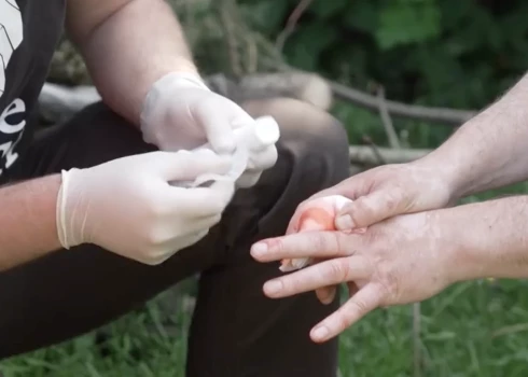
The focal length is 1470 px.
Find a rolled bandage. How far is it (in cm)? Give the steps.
Position in the image: (242, 150)
Edge pixels: (185, 186), (276, 122)
Size in pixels = sqrt((276 - 185)^2 + (186 - 122)^2) = 111 px
Real size ≈ 10.8 cm
Distance from the camera = focal length * real size / size in pixels = 1470 * 10.8 / 111 = 143.0 cm
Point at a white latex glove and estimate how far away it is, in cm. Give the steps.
Position in the image: (143, 204)
Edge pixels: (57, 217), (234, 189)
Size in pixels = sqrt((234 - 57)^2 + (217 - 189)^2) = 179 px
Real size ≈ 16.8 cm
Distance from the camera = focal length * real size / size in pixels = 1470 * 16.8 / 179 = 138.0 cm
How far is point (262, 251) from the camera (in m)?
1.336
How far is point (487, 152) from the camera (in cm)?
154.9
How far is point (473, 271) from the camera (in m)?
1.394
